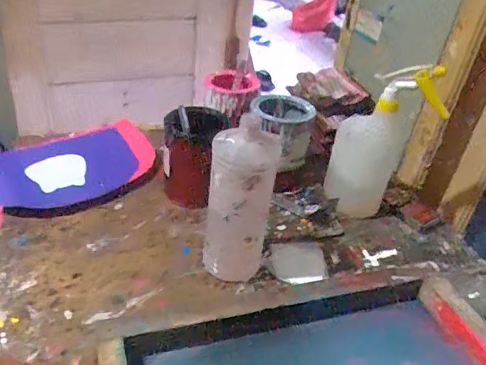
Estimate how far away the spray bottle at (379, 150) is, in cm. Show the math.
Opposite edges: (445, 67), (337, 211)
Actual size ~ 28.7 cm
Size in pixels = sqrt((445 - 337)**2 + (211 - 67)**2) = 180 px
Focal length ~ 450 px
Distance from the camera = focal length * actual size / size in pixels = 450 * 28.7 / 180 = 71.8 cm
